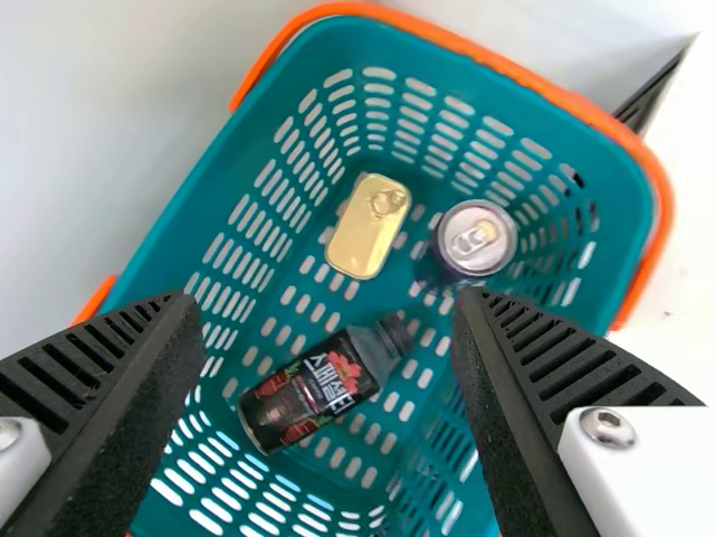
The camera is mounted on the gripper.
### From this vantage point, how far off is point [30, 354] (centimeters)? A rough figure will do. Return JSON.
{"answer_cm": 8}

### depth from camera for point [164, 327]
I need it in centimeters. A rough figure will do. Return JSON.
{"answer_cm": 10}

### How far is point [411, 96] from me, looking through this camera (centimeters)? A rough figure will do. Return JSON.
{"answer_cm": 36}

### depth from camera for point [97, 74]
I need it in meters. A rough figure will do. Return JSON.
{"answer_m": 0.27}

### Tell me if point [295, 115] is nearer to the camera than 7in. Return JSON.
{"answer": false}

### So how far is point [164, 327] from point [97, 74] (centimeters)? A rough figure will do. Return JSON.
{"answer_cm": 25}

